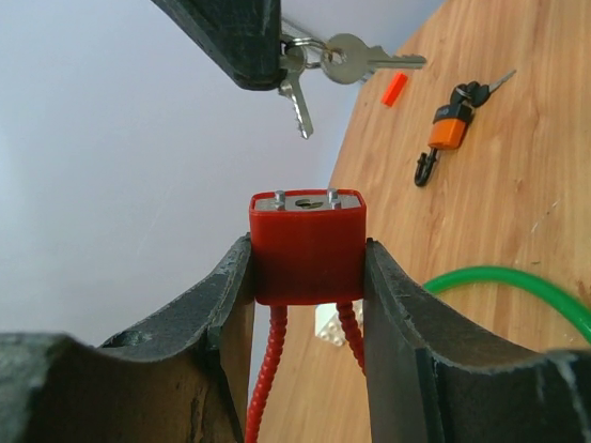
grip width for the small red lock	3.1 cm
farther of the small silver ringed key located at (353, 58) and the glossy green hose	the glossy green hose
